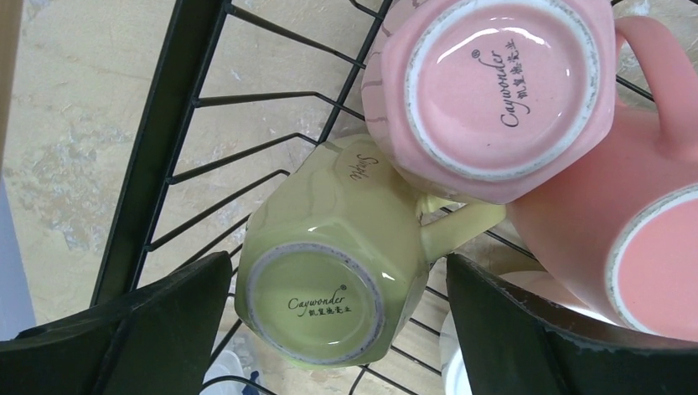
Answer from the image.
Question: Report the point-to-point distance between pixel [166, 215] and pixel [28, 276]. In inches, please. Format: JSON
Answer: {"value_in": 6.6}

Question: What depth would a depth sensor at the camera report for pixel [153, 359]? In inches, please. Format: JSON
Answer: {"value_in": 3.6}

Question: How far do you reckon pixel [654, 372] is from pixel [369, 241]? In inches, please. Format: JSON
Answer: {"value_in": 2.9}

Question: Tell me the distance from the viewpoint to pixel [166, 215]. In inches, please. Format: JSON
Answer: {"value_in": 11.2}

